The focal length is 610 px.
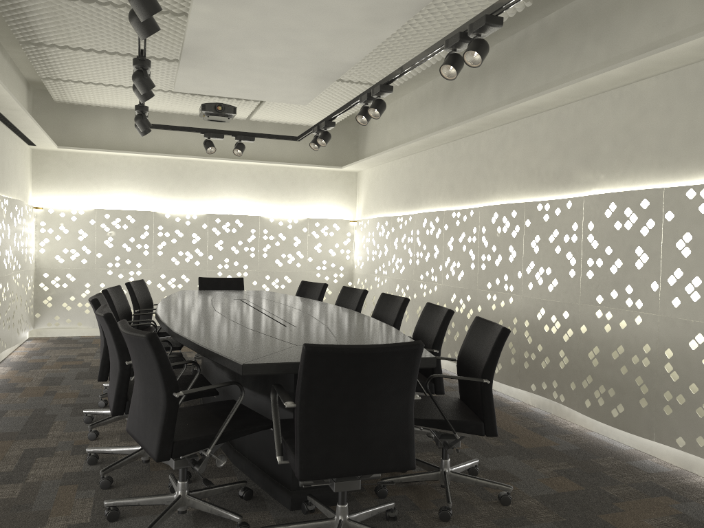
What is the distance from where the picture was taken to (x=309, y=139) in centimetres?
752

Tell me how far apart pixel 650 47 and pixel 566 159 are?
834 millimetres

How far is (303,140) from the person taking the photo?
750 centimetres

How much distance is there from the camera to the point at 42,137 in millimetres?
5729

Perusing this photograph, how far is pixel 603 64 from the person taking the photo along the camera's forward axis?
11.9 feet

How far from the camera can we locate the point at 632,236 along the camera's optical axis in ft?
10.8

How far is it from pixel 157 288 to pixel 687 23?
5.62 m

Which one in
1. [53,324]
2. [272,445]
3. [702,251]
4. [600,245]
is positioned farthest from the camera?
[53,324]

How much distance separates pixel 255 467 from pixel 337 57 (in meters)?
2.26

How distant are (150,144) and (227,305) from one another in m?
3.63

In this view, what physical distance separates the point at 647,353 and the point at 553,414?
36.8 inches

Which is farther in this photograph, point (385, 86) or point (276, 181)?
point (276, 181)

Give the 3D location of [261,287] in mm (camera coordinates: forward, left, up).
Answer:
(7248, 1075, -274)

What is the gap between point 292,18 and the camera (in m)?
2.92

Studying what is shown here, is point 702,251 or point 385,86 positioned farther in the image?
point 385,86

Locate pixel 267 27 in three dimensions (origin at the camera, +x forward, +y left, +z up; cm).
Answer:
(305, 43, 119)

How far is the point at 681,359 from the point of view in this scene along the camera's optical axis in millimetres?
2977

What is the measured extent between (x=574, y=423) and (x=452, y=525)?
1768mm

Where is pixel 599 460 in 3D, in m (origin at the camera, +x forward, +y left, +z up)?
(3.14, -1.28, -1.01)

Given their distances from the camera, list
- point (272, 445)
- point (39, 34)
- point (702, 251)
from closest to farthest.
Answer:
point (272, 445) < point (702, 251) < point (39, 34)

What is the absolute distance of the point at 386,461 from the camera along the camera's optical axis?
2038mm

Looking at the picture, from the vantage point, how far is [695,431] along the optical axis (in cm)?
292
